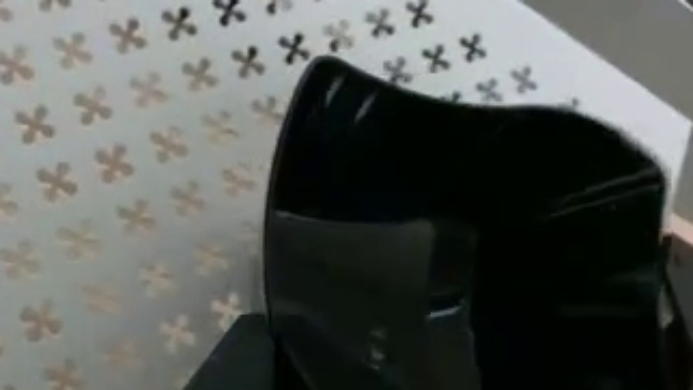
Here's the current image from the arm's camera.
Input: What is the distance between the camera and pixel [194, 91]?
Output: 14 centimeters
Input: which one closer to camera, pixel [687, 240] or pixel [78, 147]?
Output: pixel [78, 147]
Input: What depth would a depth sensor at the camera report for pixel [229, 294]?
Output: 14 centimeters
